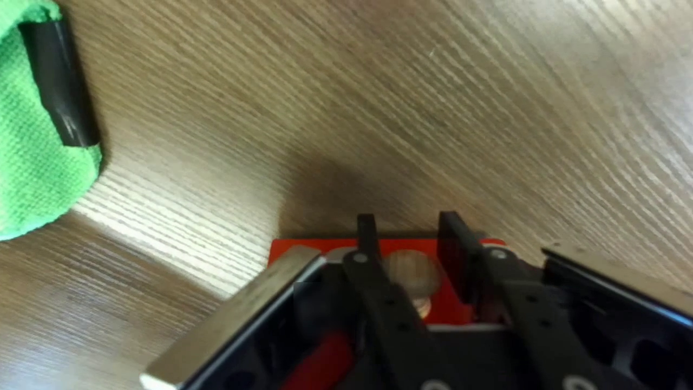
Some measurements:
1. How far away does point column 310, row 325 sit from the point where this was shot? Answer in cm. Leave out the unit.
9.9
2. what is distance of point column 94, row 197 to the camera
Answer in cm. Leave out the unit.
19.4
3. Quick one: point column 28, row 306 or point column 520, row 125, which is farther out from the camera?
point column 28, row 306
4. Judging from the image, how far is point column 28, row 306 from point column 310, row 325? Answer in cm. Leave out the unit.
22.0
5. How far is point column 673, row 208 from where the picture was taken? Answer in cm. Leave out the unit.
20.4
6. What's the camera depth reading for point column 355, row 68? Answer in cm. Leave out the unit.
16.6
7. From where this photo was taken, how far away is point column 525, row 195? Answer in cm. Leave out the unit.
19.8
